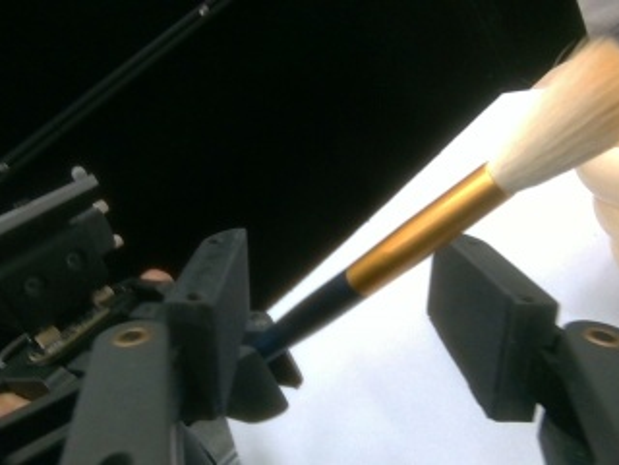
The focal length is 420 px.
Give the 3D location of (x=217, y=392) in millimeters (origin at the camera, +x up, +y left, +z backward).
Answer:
(-29, 17, -76)

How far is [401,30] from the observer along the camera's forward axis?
117.8 centimetres

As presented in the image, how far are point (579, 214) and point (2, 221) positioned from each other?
35.8 cm

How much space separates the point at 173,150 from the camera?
3.430ft

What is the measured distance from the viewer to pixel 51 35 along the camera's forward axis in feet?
3.01

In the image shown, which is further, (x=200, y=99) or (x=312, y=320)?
(x=200, y=99)

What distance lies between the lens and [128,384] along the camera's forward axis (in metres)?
0.06

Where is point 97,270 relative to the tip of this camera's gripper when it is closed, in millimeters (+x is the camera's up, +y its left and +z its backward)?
(-11, 107, -84)

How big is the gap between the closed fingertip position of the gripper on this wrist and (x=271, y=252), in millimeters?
1109

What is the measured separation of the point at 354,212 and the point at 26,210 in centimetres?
113.3

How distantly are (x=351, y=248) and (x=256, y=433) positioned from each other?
21.9cm

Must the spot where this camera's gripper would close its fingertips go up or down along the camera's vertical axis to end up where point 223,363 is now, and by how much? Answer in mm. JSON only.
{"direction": "down", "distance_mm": 18}

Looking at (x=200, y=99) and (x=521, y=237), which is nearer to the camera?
(x=521, y=237)

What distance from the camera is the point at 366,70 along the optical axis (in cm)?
117.1

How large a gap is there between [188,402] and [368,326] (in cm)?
29.6

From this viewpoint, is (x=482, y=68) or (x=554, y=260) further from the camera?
(x=482, y=68)

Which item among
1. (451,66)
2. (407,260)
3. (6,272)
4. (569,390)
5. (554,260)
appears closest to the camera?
(569,390)

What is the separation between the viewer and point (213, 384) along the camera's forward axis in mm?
76

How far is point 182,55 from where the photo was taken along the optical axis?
100.5cm

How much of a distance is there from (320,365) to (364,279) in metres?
0.29

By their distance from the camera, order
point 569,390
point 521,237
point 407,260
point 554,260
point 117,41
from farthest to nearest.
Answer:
point 117,41, point 521,237, point 554,260, point 407,260, point 569,390

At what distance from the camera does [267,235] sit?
3.926 ft

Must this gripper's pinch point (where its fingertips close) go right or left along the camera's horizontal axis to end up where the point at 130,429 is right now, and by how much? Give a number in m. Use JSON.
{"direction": "left", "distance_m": 0.029}

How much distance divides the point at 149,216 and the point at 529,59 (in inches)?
50.36

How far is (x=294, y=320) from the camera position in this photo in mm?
111

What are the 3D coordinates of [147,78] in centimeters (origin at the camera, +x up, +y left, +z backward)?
(36.7, 38.6, -99.2)

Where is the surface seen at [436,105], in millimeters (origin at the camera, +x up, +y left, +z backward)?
(382, -381, -1271)
